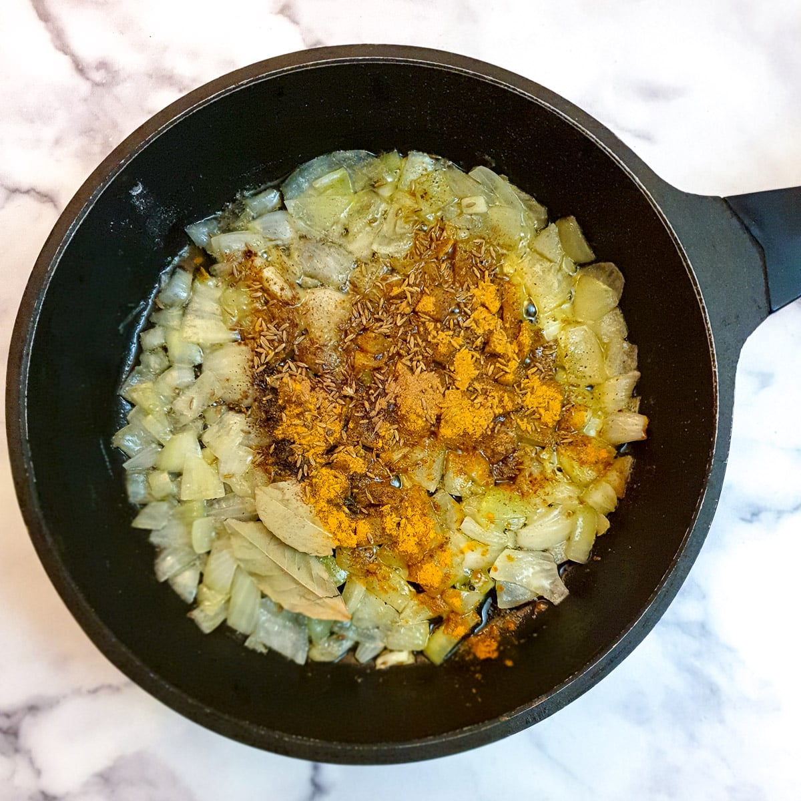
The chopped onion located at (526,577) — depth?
345mm
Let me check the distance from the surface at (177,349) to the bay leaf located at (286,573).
88mm
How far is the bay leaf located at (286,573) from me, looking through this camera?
339mm
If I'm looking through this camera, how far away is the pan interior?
349mm
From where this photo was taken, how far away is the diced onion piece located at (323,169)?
359mm
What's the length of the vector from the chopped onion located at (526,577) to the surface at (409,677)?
54mm
